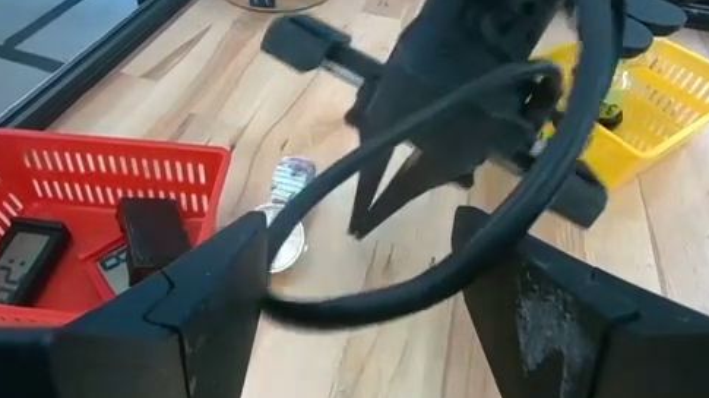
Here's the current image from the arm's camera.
If the picture stays fixed, which way must the frame move to put the yellow basket at 684,89 in the centre, left or right?
(1) right
(2) left
(1) right
Would the test x > width / 2 evaluate to true for the red basket at 31,174?
(1) no
(2) yes
(1) no
